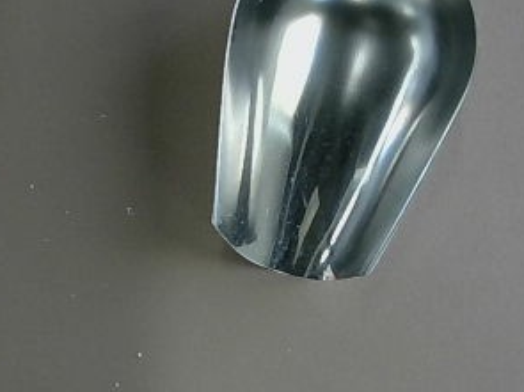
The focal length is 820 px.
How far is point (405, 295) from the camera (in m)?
0.355
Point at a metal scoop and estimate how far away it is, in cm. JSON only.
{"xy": [350, 54], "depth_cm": 33.4}
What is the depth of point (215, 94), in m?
0.356
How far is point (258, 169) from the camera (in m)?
0.334
